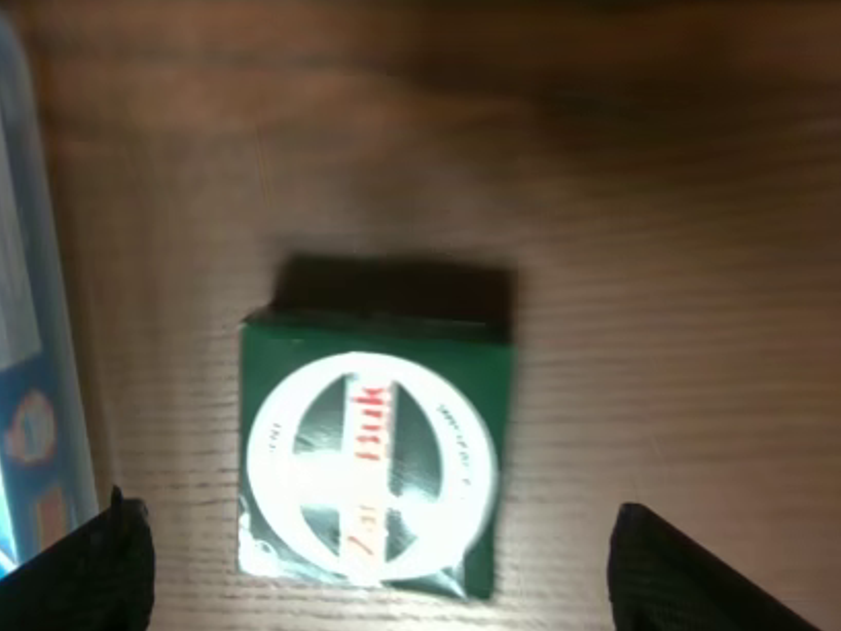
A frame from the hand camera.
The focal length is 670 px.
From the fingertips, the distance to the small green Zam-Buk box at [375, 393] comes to fifty-six millimetres.
